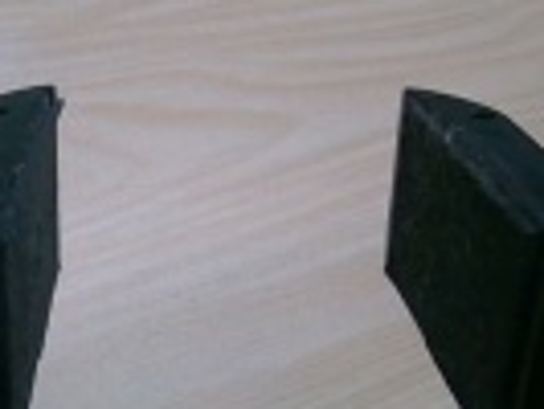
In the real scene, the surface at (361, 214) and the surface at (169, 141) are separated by 0.06 m, point to point.
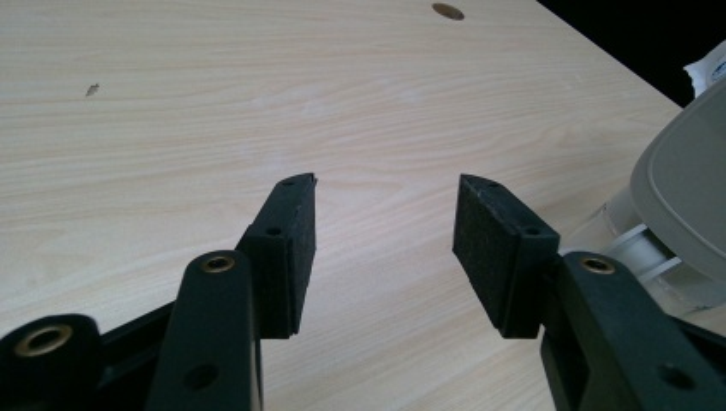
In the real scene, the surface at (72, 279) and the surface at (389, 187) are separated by 0.20 m, point to point.
